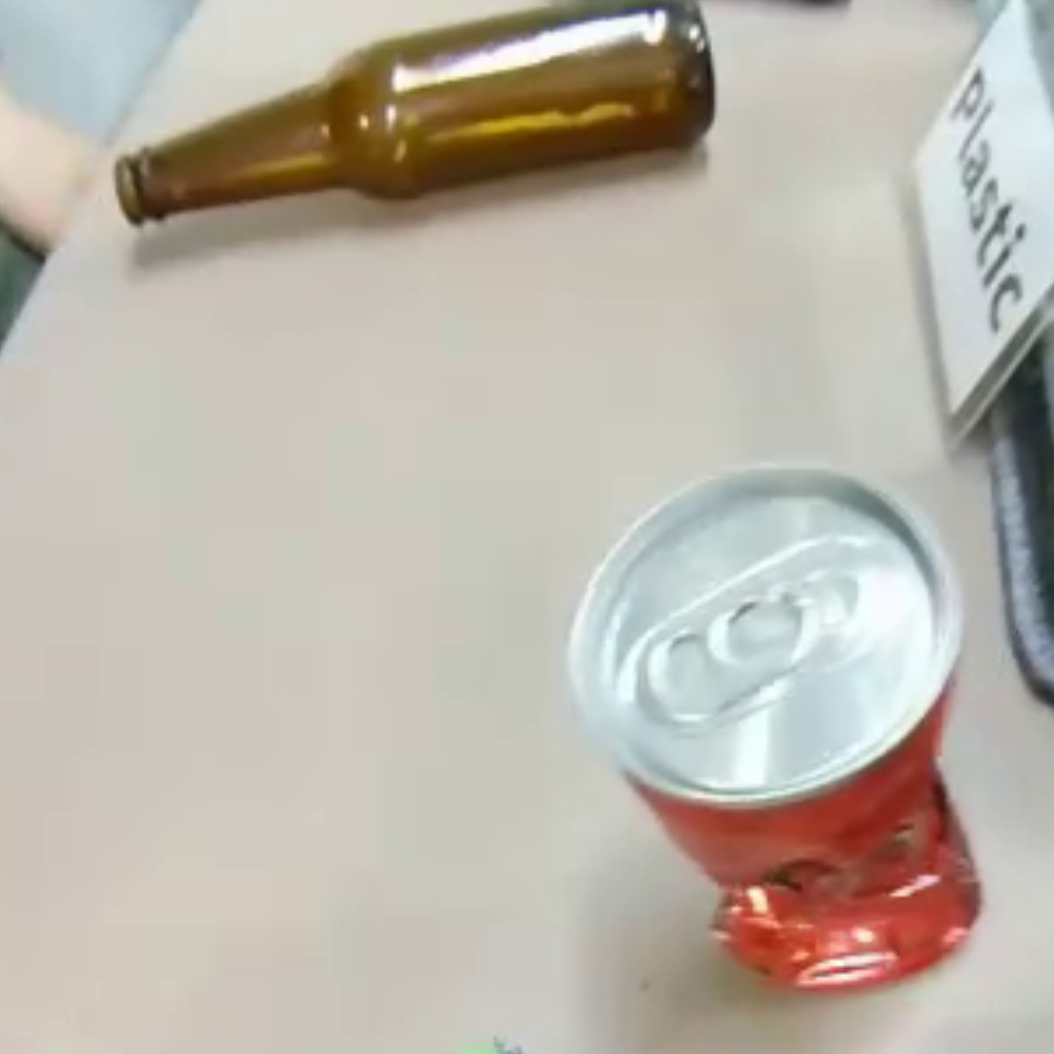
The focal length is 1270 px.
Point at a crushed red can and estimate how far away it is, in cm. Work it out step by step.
Location: (768, 632)
Endpoints: (601, 740), (944, 719)
Size in the image = √((944 - 601)² + (740 - 719)²) = 344 px
Real size ≈ 4.4 cm
Depth = focal length · real size / size in the image = 1270 · 4.4 / 344 = 16.2 cm
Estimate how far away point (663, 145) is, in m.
0.383
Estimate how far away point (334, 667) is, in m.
0.305
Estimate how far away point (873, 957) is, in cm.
24.4
